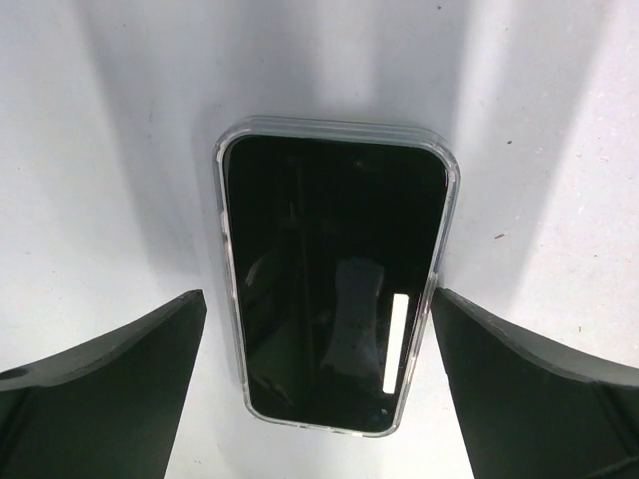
Question: Of pixel (287, 433) and pixel (310, 279), which is a longer way from the camera?
Answer: pixel (287, 433)

Question: Pixel (380, 435) or pixel (541, 139): which one is farther away from the camera?
Answer: pixel (380, 435)

Question: Quick check: how far is pixel (357, 244) from pixel (310, 279)? Roughly is fine.
Answer: 24 mm

Question: Would you say pixel (290, 238) is behind pixel (30, 321), depth-wise, from the camera's view? (yes/no)
Answer: no

Question: Along the viewing direction, how far away is pixel (357, 244)? Roughly is fine.
Answer: 138 mm

Question: What's the straight distance from pixel (380, 435) over to pixel (290, 238)? Roughly is fine.
Answer: 120 mm

Question: distance pixel (287, 433) and pixel (541, 139)
Roughly is fine.
Answer: 196 mm

